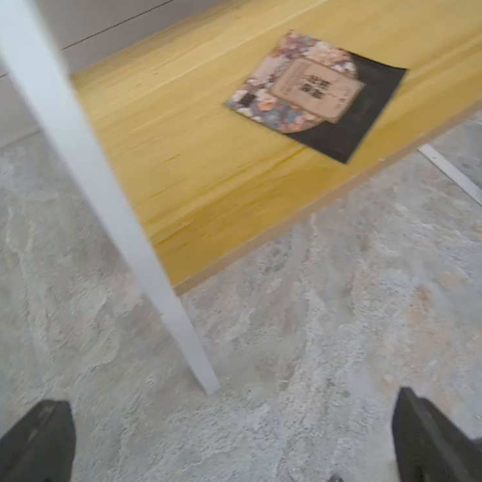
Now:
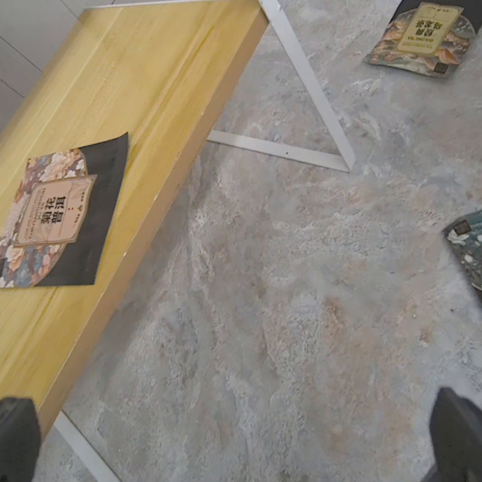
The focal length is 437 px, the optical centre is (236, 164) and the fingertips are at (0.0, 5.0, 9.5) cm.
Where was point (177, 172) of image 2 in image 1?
[439, 128]
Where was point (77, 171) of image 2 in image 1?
[345, 70]
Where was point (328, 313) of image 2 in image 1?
[416, 296]
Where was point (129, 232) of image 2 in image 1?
[389, 147]
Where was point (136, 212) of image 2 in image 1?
[399, 135]
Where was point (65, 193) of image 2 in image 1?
[329, 80]
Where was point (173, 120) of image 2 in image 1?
[450, 86]
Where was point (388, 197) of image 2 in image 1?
out of view
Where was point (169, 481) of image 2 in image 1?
[227, 330]
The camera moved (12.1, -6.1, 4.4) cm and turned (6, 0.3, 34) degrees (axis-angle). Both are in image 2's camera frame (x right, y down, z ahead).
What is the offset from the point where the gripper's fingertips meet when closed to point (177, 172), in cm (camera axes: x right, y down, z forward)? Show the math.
Match in image 1: (439, 128)
Lens distortion: small
Corrected for the turn = (439, 128) rotated by (-6, -0.3, -34) degrees = (392, 67)
Parallax in x = 392 - 177 = 215 px
Pixels from centre = 392 - 236 = 156 px
Depth = (focal length * move right - pixels from centre * move ahead) / parallax = (437 * 12.1 - 156 * 4.4) / 215 = (5287.7 - 686.4) / 215 = 4601.3 / 215 = 21.4 cm
Right of the camera = (x - centre x) * depth / focal length = (177 - 236) * 21.4 / 437 = -2.9 cm
Down from the camera = (y - centre y) * depth / focal length = (172 - 164) * 21.4 / 437 = 0.4 cm
From the fingertips = (right, down, depth) - fingertips = (-2.9, 0.4, 21.4) - (0.0, 5.0, 9.5) = (-2.9, -4.6, 11.9) cm
Would the fingertips close on that exact spot? no
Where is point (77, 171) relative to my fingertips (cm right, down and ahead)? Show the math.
Match in image 1: (345, 70)
Lens distortion: small
Corrected for the turn = (345, 70) rotated by (-6, -0.3, -34) degrees = (284, 72)
Parallax in x = 284 - 77 = 207 px
Pixels from centre = 284 - 236 = 48 px
Depth = (focal length * move right - pixels from centre * move ahead) / parallax = (437 * 12.1 - 48 * 4.4) / 207 = (5287.7 - 211.2) / 207 = 5076.5 / 207 = 24.5 cm
Right of the camera = (x - centre x) * depth / focal length = (77 - 236) * 24.5 / 437 = -8.9 cm
Down from the camera = (y - centre y) * depth / focal length = (171 - 164) * 24.5 / 437 = 0.4 cm
From the fingertips = (right, down, depth) - fingertips = (-8.9, 0.4, 24.5) - (0.0, 5.0, 9.5) = (-8.9, -4.6, 15.0) cm
Would the fingertips close on that exact spot? no
